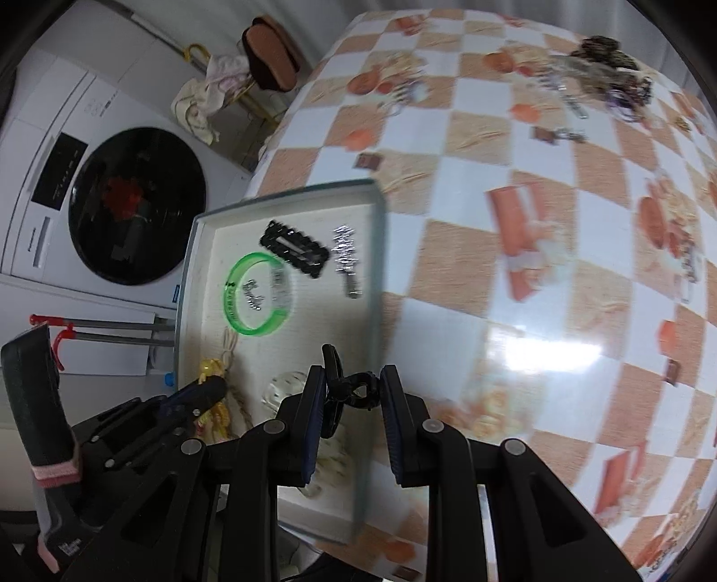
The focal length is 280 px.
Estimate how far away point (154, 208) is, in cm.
64.2
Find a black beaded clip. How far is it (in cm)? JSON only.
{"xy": [285, 241], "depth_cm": 23.7}
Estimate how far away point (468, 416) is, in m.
0.174
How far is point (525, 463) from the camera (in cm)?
5.3
